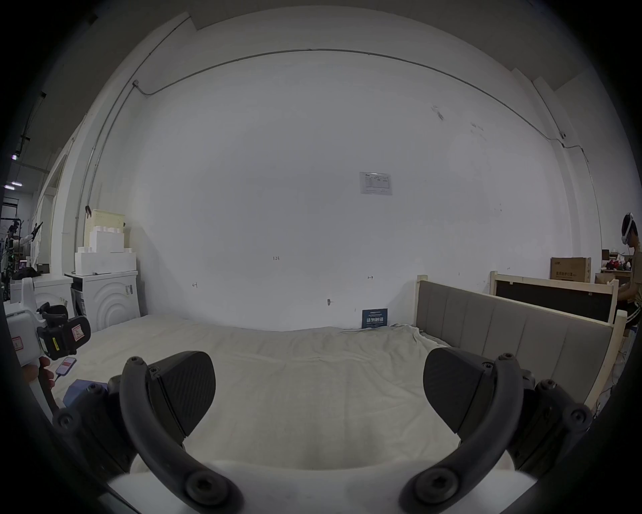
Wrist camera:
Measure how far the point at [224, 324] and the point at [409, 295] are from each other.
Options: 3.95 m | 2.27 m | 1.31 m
1.31 m
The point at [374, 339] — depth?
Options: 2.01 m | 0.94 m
0.94 m
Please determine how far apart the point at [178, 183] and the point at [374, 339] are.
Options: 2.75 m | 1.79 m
1.79 m
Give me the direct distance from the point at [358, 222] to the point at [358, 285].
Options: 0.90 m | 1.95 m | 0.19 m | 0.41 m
0.41 m
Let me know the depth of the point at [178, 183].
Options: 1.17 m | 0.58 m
1.17 m
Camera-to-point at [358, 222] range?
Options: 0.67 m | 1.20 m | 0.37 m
1.20 m
